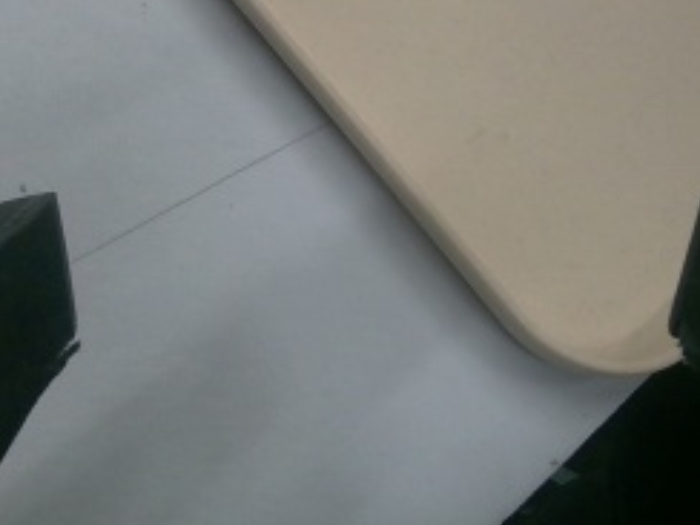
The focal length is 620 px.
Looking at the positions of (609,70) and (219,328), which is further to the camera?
(609,70)

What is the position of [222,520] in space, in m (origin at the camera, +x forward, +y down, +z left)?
(0.140, 0.059, 0.029)

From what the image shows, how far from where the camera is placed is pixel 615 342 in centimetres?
17.7

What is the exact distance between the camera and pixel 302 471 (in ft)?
0.48

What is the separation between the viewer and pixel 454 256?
0.563 ft

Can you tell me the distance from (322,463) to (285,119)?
9.6 centimetres

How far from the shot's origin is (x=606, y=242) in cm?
18.9

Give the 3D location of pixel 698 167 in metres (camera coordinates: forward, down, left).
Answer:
(0.210, -0.032, -0.116)

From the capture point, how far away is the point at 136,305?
0.15 meters

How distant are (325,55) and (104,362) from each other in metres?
0.11

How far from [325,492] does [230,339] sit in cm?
4.3

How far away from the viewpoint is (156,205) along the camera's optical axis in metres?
0.16

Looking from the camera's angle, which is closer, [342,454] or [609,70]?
[342,454]

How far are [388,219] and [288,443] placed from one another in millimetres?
68

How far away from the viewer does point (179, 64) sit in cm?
17.8

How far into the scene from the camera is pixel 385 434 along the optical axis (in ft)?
0.51

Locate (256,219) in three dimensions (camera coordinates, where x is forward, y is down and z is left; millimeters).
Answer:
(168, -12, 25)

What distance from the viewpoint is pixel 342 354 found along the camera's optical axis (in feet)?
0.53

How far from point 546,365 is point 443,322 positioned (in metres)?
0.03

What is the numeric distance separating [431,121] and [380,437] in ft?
0.31
